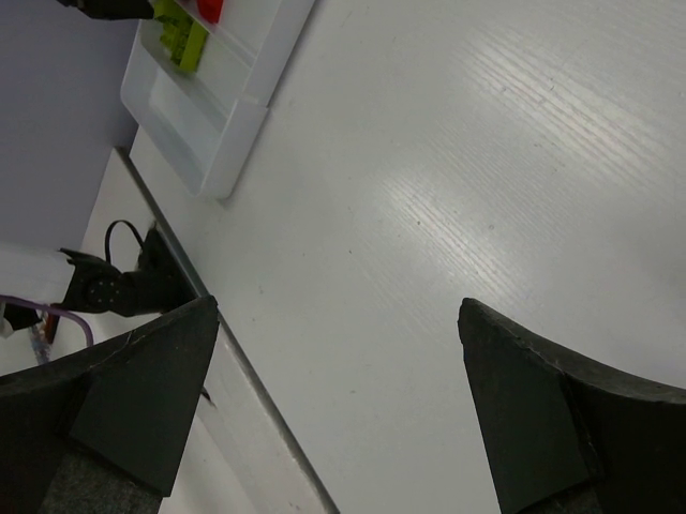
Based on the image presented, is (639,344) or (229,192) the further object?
(229,192)

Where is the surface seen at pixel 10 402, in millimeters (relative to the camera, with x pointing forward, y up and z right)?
(62, -22, -51)

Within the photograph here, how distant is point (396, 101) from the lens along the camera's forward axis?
368mm

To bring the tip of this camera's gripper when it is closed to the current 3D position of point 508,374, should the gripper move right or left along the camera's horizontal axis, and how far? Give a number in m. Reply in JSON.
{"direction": "right", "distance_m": 0.043}

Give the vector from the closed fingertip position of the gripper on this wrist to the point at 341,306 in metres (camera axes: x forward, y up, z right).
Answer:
(0.269, -0.033, -0.005)

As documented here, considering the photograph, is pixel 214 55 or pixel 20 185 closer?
pixel 214 55

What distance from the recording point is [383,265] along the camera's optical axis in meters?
0.38

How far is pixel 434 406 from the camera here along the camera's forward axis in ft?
1.17

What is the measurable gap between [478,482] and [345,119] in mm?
338

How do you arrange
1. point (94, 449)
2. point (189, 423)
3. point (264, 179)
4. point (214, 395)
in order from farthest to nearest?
point (214, 395), point (264, 179), point (189, 423), point (94, 449)

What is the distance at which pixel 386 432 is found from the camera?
1.275ft

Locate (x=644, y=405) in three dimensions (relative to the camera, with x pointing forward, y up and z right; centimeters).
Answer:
(5.6, -2.0, 3.9)

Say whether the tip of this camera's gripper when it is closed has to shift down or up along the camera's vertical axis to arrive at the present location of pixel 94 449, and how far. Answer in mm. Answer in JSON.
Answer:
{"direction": "down", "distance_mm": 19}

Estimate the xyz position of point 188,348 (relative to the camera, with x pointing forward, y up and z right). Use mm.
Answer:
(124, -28, -48)

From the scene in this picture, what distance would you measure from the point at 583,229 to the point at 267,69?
1.116ft

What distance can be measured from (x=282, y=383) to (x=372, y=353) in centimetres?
13.9

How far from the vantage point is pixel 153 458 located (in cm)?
10.4

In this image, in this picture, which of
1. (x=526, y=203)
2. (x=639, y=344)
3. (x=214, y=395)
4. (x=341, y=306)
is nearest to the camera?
(x=639, y=344)

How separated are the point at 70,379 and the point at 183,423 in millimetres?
51

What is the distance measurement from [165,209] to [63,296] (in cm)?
19.8

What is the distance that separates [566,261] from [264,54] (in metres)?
0.34

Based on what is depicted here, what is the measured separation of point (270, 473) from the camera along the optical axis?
49.4 cm

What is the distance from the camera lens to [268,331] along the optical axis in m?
0.49

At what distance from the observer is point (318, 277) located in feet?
1.43

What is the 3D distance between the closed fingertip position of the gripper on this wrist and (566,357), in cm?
7.8

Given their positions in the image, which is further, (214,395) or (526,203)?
(214,395)

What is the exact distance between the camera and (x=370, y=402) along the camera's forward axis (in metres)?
0.40
